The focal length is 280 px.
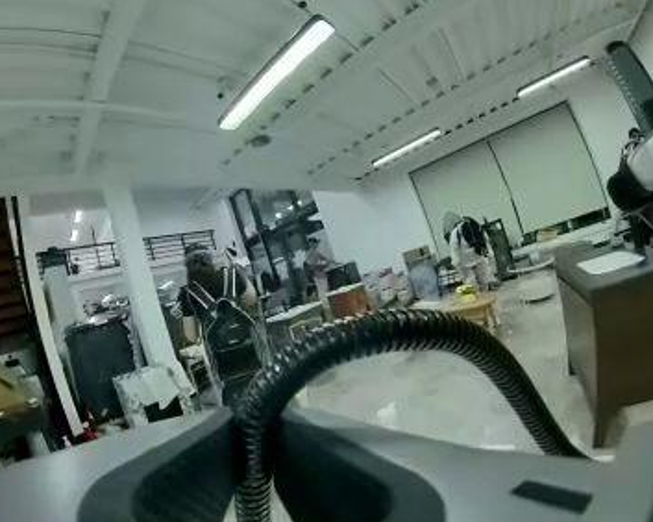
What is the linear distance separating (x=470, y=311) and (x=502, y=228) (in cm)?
301.7

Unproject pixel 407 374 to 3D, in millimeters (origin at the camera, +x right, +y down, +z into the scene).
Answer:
(781, 1025, 2516)

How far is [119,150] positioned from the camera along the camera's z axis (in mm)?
2074

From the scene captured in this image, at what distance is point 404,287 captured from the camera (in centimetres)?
559.9

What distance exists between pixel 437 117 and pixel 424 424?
154.91 inches

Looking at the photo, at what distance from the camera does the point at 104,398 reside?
5.519ft

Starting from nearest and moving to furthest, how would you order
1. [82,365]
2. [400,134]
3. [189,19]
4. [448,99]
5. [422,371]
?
[189,19], [82,365], [422,371], [448,99], [400,134]

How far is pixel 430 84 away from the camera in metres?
3.217

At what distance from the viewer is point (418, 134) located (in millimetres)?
4401

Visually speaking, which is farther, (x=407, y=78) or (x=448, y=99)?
(x=448, y=99)

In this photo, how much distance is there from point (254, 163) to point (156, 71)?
2.132 metres

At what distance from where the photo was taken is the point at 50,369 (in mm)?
1435

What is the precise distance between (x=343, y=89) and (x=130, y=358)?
3238 millimetres

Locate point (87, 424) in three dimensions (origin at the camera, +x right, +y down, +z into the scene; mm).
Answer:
(-1808, 1331, 1453)

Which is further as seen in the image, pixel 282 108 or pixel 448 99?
pixel 448 99

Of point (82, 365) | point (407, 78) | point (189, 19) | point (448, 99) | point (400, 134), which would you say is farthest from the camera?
point (400, 134)

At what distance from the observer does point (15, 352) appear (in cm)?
155.2

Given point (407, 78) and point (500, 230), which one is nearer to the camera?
point (407, 78)

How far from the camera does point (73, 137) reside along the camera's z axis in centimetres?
159.1

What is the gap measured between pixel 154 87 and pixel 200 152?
46.06 inches

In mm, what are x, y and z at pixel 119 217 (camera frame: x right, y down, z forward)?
(-1858, -435, 2069)

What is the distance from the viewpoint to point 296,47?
155.9 centimetres

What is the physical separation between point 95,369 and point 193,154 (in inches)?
96.62
